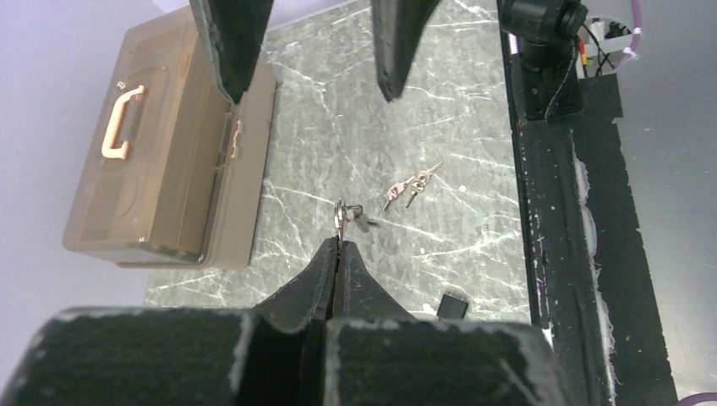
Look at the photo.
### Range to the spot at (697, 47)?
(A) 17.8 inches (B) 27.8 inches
(A)

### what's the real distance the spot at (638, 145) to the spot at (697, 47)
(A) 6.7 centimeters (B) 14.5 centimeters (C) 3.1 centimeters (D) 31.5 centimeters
(B)

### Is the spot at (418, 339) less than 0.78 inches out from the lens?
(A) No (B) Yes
(A)

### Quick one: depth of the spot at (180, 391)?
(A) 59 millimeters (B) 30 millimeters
(B)

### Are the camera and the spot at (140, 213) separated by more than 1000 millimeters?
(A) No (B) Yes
(A)

